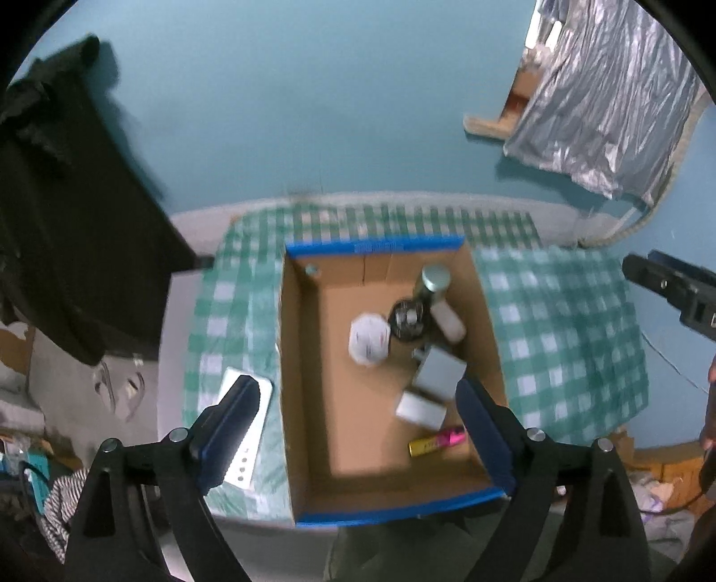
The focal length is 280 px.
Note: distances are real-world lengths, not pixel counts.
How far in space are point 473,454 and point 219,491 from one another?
0.36 metres

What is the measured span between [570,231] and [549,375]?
1.13m

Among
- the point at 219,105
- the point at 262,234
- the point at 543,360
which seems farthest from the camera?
the point at 262,234

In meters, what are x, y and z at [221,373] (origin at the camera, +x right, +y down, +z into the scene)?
(-0.196, 0.105, 0.356)

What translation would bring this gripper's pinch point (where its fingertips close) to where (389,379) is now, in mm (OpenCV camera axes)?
(46, 71, 229)

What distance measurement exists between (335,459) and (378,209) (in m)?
0.77

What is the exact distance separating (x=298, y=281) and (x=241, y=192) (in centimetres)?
61.1

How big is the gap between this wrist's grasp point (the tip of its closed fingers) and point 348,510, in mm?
205

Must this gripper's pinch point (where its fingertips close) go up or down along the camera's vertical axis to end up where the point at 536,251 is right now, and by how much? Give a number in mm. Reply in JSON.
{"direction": "up", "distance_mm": 134}

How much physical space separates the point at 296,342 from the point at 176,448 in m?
0.28

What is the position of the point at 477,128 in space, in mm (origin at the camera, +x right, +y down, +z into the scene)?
(332, -471, 588)

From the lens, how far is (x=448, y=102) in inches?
21.32

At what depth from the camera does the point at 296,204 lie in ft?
2.91

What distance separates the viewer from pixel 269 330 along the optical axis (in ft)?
1.27

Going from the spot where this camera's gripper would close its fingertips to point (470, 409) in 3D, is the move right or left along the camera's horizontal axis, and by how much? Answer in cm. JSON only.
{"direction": "right", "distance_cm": 4.4}

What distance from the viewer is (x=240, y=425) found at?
8.8cm

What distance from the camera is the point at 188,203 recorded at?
2.634 feet

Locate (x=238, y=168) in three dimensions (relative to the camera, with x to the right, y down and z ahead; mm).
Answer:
(-358, -404, 710)

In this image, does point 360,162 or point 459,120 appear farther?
point 360,162

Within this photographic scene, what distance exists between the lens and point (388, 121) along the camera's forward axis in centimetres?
60.8

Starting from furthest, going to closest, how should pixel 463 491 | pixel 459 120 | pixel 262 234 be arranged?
pixel 262 234 → pixel 459 120 → pixel 463 491

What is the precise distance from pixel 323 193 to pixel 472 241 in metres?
0.53

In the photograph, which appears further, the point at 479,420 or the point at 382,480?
the point at 382,480

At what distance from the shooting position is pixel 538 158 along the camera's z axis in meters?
0.61

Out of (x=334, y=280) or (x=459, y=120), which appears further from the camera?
(x=459, y=120)

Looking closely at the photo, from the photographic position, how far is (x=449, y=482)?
28.0 centimetres

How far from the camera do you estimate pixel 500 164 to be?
2.388 ft
